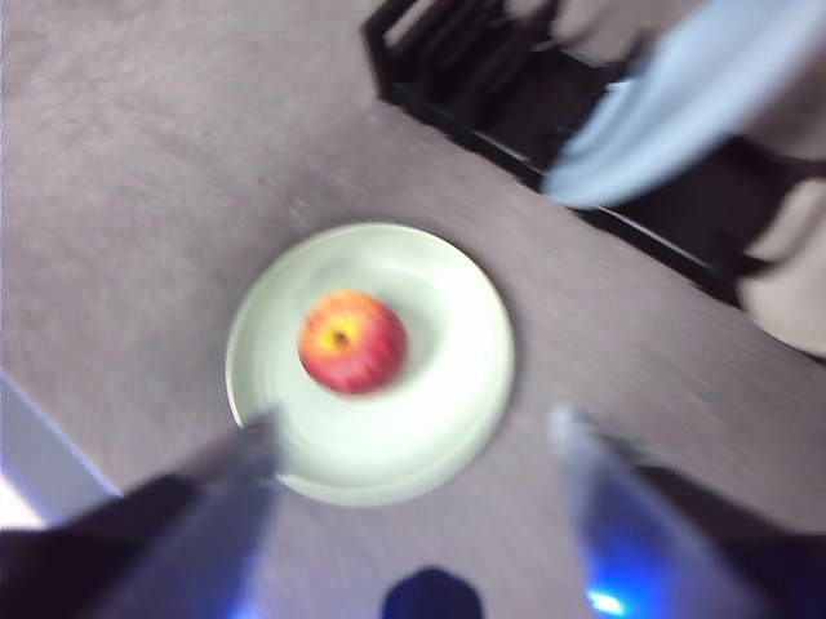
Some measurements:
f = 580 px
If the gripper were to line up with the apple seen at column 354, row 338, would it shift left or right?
Left
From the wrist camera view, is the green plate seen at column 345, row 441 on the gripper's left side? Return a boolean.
True
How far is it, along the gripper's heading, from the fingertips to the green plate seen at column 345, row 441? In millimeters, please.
233 mm
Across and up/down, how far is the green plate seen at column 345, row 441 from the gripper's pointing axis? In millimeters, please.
54 mm left, then 164 mm down
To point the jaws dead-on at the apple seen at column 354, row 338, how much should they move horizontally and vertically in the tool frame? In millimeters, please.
43 mm left, then 77 mm down
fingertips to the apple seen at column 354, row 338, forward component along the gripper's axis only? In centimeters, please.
21.7 cm
